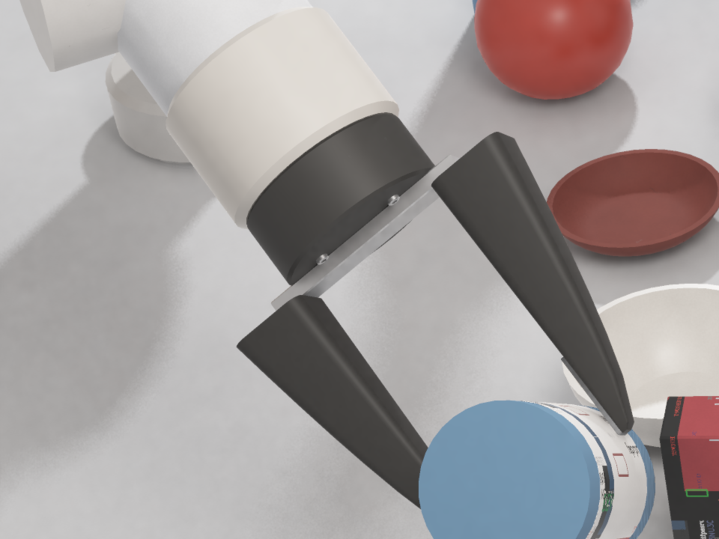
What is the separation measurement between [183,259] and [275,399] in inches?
5.24

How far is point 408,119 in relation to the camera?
142.5 centimetres

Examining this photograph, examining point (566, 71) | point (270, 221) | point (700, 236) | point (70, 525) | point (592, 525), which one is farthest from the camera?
point (566, 71)

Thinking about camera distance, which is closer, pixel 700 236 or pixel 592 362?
pixel 592 362

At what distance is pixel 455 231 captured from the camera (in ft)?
4.369

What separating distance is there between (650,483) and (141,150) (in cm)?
49.1

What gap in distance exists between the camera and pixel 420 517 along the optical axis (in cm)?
115.8

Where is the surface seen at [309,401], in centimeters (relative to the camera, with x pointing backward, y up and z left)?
(-101.9, -4.8, 1.8)

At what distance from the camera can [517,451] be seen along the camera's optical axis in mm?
933

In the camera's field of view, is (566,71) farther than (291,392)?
Yes

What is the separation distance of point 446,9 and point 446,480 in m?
0.612

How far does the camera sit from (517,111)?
55.64 inches

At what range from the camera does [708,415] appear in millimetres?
1069

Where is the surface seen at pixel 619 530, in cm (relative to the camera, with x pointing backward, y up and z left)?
(-98.1, -9.0, -9.0)

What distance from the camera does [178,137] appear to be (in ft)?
3.393

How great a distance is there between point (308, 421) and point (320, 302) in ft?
0.635

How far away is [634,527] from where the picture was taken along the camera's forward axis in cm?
100.4
